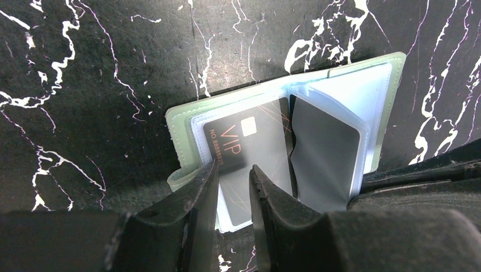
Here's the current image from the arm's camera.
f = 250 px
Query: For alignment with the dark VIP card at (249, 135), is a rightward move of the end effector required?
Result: yep
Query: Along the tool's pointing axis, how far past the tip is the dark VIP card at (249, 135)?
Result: I'd say 1.8 cm.
